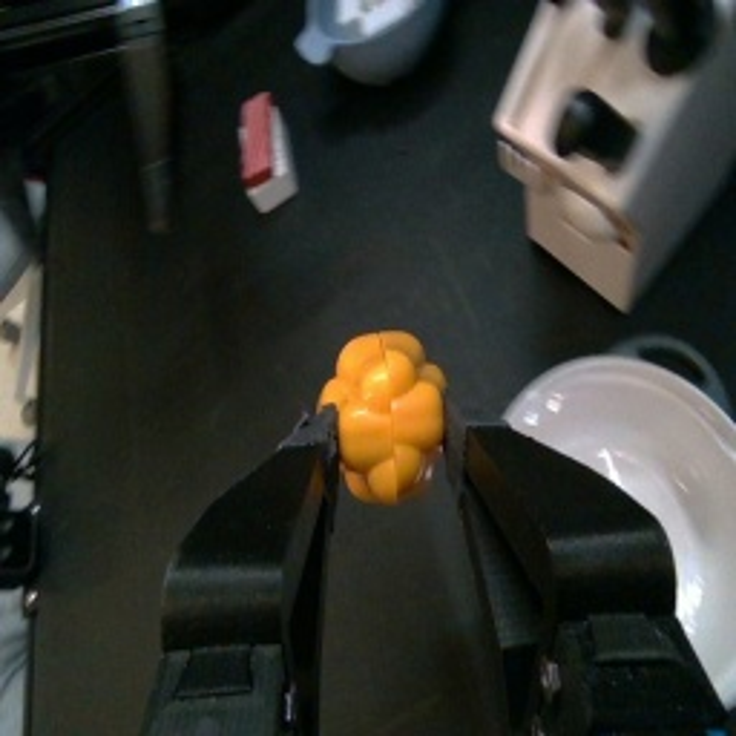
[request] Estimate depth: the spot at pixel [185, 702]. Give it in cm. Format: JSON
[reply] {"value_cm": 6.6}
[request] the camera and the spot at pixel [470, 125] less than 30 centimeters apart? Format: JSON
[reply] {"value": false}
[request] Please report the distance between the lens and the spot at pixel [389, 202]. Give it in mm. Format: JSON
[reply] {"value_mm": 379}
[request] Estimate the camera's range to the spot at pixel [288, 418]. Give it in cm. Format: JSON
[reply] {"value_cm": 34.4}
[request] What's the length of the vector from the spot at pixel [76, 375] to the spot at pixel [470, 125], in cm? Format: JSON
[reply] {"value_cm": 41.6}
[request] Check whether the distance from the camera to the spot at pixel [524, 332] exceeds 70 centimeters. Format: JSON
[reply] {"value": false}
